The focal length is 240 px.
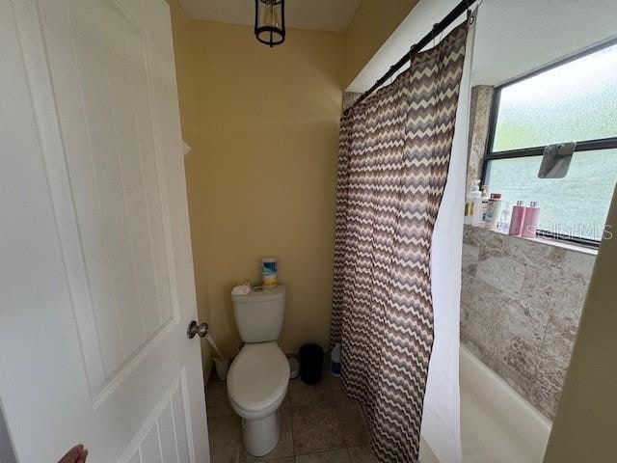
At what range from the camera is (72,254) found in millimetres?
463

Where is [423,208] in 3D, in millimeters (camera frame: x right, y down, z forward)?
(450, -88, 952)

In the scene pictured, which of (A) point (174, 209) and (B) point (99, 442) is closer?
(B) point (99, 442)

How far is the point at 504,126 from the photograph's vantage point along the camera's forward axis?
144 centimetres

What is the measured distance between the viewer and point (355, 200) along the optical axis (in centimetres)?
154

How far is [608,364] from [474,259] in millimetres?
1249

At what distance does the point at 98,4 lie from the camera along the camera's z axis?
535mm

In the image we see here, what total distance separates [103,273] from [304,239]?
4.64 feet

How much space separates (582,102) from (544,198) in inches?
17.0

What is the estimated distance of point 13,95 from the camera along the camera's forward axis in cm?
36

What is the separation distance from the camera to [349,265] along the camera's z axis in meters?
1.65

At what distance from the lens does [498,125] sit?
4.83 ft

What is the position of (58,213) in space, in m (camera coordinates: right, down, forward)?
(-0.45, -0.03, 0.44)

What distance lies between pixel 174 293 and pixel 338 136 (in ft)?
4.86

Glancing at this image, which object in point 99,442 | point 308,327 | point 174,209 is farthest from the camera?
point 308,327

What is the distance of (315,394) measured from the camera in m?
1.75

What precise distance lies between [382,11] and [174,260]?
4.67 ft

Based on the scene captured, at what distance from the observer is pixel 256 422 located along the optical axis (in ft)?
4.36

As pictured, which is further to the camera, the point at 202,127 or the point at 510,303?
the point at 202,127

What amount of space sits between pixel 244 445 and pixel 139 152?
1.63m

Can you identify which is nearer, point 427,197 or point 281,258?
point 427,197

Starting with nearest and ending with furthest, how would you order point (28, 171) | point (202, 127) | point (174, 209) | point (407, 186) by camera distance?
point (28, 171) → point (174, 209) → point (407, 186) → point (202, 127)

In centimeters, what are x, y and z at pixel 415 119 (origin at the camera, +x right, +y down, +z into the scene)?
(42, -44, 95)
